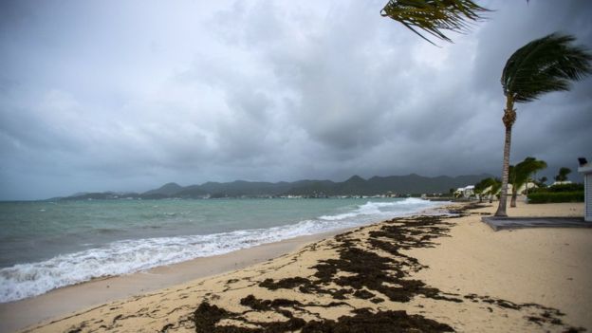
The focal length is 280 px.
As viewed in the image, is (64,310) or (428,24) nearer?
(428,24)

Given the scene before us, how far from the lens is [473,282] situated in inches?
210

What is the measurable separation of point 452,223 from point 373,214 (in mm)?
16992

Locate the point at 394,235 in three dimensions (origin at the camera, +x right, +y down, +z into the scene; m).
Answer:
(4.17, 2.94, 12.00)

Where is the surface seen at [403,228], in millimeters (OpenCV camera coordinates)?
(5670, 3247, 14875)

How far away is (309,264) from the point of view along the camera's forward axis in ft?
24.1

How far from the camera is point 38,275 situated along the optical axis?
7828 mm

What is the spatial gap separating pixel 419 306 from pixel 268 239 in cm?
1127

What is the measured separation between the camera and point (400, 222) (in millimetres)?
18406

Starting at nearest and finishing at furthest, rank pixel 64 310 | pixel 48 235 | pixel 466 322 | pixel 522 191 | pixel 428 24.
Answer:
pixel 428 24, pixel 466 322, pixel 64 310, pixel 48 235, pixel 522 191

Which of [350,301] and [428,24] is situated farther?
[350,301]

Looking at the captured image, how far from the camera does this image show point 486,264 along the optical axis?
6.51 meters

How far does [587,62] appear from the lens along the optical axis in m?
11.6

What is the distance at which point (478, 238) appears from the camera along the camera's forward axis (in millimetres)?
9812

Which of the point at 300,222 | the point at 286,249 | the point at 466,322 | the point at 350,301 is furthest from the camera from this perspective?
the point at 300,222

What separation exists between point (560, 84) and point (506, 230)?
785 centimetres

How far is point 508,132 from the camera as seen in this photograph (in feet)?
47.0

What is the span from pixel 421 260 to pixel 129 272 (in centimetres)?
846

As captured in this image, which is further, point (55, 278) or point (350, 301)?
point (55, 278)

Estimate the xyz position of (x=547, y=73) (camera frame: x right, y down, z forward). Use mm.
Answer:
(11710, -4322, 13133)

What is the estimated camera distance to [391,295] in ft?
15.5

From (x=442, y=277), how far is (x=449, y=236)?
20.1 ft

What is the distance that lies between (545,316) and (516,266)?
2770 millimetres
